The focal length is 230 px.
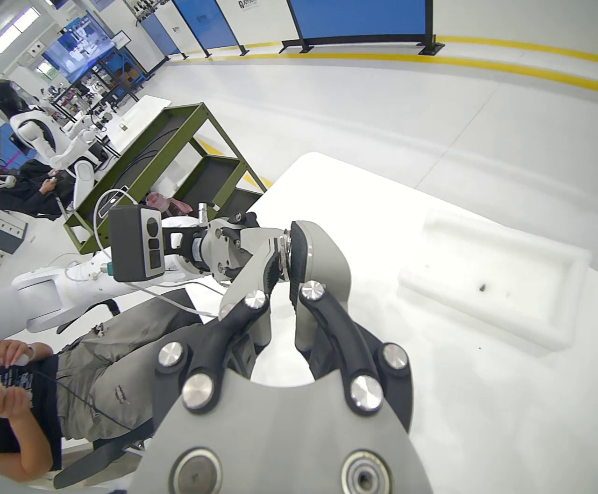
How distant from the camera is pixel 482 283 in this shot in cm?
36.6

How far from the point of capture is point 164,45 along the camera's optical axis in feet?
16.947

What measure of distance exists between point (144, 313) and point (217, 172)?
79.8cm

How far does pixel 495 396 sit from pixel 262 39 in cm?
440.3

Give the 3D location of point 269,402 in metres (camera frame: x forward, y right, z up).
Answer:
(0.057, -0.005, -0.042)

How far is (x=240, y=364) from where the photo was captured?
0.078 meters

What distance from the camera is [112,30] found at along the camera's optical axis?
15.571ft

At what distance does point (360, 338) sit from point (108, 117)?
242.1 cm

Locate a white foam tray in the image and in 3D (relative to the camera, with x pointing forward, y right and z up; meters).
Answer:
(505, 279), at (0.352, 0.372, -0.068)

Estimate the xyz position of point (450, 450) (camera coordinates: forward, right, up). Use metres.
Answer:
(0.294, 0.241, -0.310)

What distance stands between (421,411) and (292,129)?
2.078 m

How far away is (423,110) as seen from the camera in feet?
4.761

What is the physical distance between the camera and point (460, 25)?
61.83 inches

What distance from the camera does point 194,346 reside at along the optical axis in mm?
76

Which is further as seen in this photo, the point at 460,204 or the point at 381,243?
the point at 460,204

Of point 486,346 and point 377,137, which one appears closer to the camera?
point 486,346

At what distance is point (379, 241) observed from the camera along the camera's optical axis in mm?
496

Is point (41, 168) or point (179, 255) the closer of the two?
point (179, 255)
